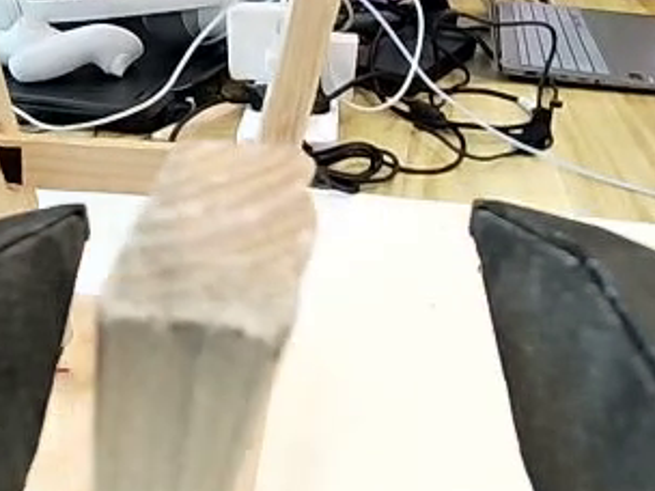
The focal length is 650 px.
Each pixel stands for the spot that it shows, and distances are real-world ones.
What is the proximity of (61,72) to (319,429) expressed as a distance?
1.600 ft

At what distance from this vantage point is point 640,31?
91.0cm

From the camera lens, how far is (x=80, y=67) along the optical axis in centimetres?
67.6

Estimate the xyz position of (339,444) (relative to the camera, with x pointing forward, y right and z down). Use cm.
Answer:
(32.6, 0.5, 9.5)

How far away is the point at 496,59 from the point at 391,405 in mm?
562

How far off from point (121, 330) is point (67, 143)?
21.2cm

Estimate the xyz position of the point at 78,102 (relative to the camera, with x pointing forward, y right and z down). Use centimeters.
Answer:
(60.5, -24.0, -13.8)

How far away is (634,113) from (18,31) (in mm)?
649

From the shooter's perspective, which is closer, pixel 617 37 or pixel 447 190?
pixel 447 190

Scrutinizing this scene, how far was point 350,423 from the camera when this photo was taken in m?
0.338

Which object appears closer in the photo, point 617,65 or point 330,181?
point 330,181

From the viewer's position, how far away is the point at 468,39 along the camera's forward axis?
82.9cm

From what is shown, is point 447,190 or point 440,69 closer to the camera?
point 447,190

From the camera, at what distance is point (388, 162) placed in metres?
0.565

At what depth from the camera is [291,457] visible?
319 mm

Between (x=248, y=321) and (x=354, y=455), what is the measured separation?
0.253 metres

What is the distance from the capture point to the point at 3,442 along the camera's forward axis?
0.077 m

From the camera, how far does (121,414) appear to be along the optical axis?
0.095 m

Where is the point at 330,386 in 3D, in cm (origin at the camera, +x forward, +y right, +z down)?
(35.7, 0.1, 7.4)

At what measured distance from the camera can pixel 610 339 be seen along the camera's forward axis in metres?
0.067

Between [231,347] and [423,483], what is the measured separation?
25.1 cm
